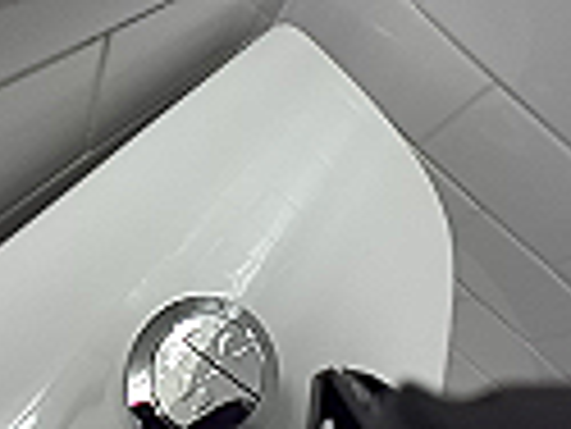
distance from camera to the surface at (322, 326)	20.9 centimetres
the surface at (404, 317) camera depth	22.8 centimetres
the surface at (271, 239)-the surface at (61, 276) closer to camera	the surface at (61, 276)
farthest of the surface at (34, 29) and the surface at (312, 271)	the surface at (312, 271)
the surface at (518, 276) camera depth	37.9 centimetres
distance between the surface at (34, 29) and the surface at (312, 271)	16.2 centimetres
